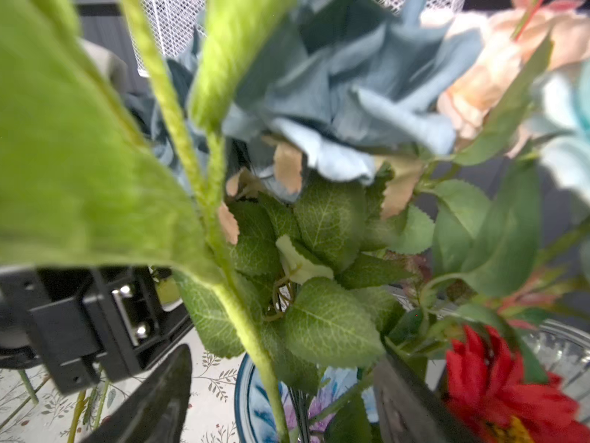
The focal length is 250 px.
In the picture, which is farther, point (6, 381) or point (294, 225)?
point (6, 381)

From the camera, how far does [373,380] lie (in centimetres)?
10.8

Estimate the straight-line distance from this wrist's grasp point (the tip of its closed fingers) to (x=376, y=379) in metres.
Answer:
0.037

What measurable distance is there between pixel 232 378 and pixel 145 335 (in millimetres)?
303

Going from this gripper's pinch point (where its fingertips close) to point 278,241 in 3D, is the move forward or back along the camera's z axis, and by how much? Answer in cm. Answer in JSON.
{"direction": "forward", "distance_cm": 2.2}

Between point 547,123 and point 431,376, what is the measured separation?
0.106 meters

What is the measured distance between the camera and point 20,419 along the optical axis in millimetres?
315

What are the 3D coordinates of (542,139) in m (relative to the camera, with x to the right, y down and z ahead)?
(0.075, -0.023, 0.078)

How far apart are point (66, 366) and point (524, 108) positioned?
0.633 ft

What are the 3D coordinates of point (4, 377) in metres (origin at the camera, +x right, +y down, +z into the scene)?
(-0.431, 0.216, 0.352)

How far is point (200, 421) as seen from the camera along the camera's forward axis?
325 millimetres

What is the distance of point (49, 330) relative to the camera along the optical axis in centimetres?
9.5

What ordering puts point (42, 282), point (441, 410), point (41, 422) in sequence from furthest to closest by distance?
point (41, 422) > point (42, 282) > point (441, 410)

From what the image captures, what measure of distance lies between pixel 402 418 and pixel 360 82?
95mm

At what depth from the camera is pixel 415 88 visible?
0.062 metres

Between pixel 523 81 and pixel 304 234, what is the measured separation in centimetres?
9.4

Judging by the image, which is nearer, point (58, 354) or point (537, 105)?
point (537, 105)

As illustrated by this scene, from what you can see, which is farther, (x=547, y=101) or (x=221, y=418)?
(x=221, y=418)

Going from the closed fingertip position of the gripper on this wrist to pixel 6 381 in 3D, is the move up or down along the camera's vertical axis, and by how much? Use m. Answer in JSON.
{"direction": "down", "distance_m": 0.172}

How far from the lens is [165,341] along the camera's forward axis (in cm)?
12.0

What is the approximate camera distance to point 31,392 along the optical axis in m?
0.334

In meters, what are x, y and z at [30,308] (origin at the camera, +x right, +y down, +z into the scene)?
(-0.101, 0.031, 0.090)

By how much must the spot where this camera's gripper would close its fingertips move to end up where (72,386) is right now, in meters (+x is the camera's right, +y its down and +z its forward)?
(-0.091, 0.018, 0.009)

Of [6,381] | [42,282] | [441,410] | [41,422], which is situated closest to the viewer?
[441,410]

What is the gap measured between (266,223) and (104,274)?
0.069 metres

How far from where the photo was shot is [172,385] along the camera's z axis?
0.235ft

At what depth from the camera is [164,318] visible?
12.5cm
